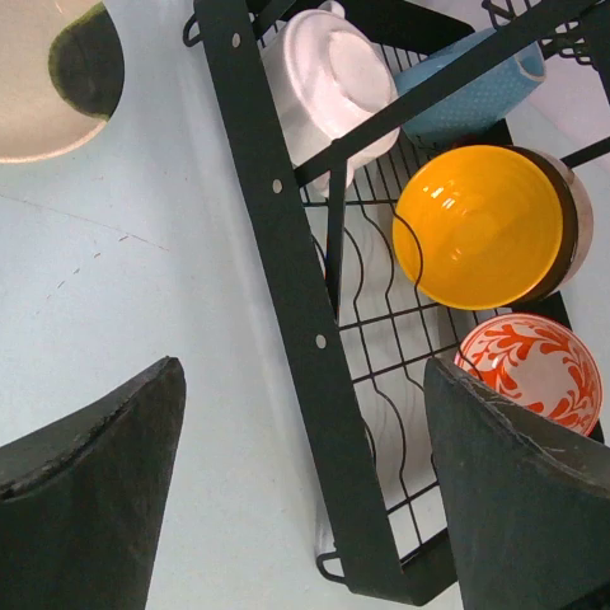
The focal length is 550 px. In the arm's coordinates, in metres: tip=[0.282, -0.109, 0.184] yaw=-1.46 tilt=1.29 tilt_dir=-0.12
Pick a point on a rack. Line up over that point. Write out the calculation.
Rack: at (365, 329)
Going straight down, the gripper lands at: (90, 428)
Offset right in the picture ≈ 0.177 m
Offset up in the picture ≈ 0.078 m
Picture right, in the arm's axes = (cos(yaw), sin(yaw)) = (cos(-1.46), sin(-1.46)) = (0.111, -0.994)
Picture up, in the arm's axes = (-sin(yaw), cos(yaw)) = (0.994, 0.111)
Move = offset right * picture right + offset up * picture up = 0.177 * (0.111, -0.994) + 0.078 * (0.994, 0.111) = (0.097, -0.167) m
Target = tip + move = (0.282, -0.109) + (0.097, -0.167) = (0.379, -0.276) m
Length of the move = sqrt(0.097^2 + (-0.167)^2) = 0.193 m
Lined up already (within 0.02 m)? 0.193 >= 0.02, so no
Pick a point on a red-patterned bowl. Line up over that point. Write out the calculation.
Red-patterned bowl: at (522, 352)
Going straight down, the gripper lands at: (90, 428)
Offset right in the picture ≈ 0.327 m
Offset up in the picture ≈ 0.077 m
Picture right, in the arm's axes = (cos(yaw), sin(yaw)) = (cos(-1.46), sin(-1.46)) = (0.111, -0.994)
Picture up, in the arm's axes = (-sin(yaw), cos(yaw)) = (0.994, 0.111)
Move = offset right * picture right + offset up * picture up = 0.327 * (0.111, -0.994) + 0.077 * (0.994, 0.111) = (0.113, -0.316) m
Target = tip + move = (0.282, -0.109) + (0.113, -0.316) = (0.395, -0.425) m
Length of the move = sqrt(0.113^2 + (-0.316)^2) = 0.336 m
Lined up already (within 0.02 m)? 0.336 >= 0.02, so no
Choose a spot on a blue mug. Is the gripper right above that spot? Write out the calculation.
Blue mug: at (477, 107)
Going straight down, the gripper lands at: (90, 428)
Offset right in the picture ≈ 0.240 m
Offset up in the picture ≈ 0.256 m
Picture right, in the arm's axes = (cos(yaw), sin(yaw)) = (cos(-1.46), sin(-1.46)) = (0.111, -0.994)
Picture up, in the arm's axes = (-sin(yaw), cos(yaw)) = (0.994, 0.111)
Move = offset right * picture right + offset up * picture up = 0.240 * (0.111, -0.994) + 0.256 * (0.994, 0.111) = (0.281, -0.210) m
Target = tip + move = (0.282, -0.109) + (0.281, -0.210) = (0.563, -0.319) m
Length of the move = sqrt(0.281^2 + (-0.210)^2) = 0.351 m
Lined up (within 0.02 m)? 0.351 >= 0.02, so no
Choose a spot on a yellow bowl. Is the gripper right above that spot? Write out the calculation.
Yellow bowl: at (477, 223)
Going straight down, the gripper lands at: (90, 428)
Offset right in the picture ≈ 0.257 m
Offset up in the picture ≈ 0.170 m
Picture right, in the arm's axes = (cos(yaw), sin(yaw)) = (cos(-1.46), sin(-1.46)) = (0.111, -0.994)
Picture up, in the arm's axes = (-sin(yaw), cos(yaw)) = (0.994, 0.111)
Move = offset right * picture right + offset up * picture up = 0.257 * (0.111, -0.994) + 0.170 * (0.994, 0.111) = (0.198, -0.237) m
Target = tip + move = (0.282, -0.109) + (0.198, -0.237) = (0.480, -0.346) m
Length of the move = sqrt(0.198^2 + (-0.237)^2) = 0.309 m
Lined up (within 0.02 m)? 0.309 >= 0.02, so no
